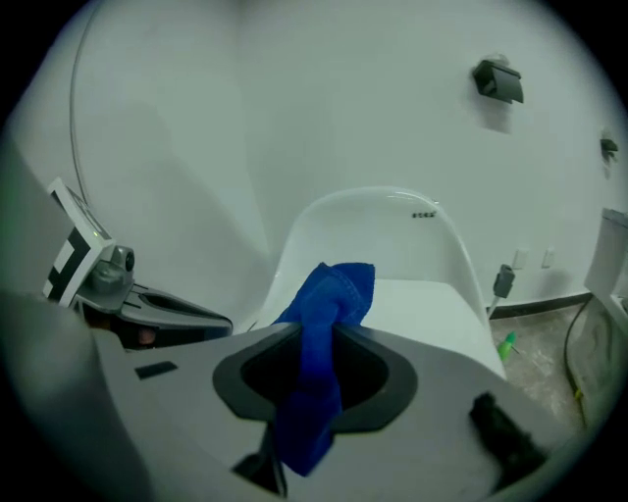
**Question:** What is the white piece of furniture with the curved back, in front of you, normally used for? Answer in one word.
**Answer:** Sitting

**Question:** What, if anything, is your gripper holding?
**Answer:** My gripper is holding a blue cloth.

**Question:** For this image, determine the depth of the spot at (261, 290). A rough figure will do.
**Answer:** Depth: 76 cm.

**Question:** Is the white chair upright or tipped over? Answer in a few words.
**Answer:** It is upright.

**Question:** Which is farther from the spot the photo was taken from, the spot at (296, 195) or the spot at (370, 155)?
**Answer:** That's the spot at (296, 195).

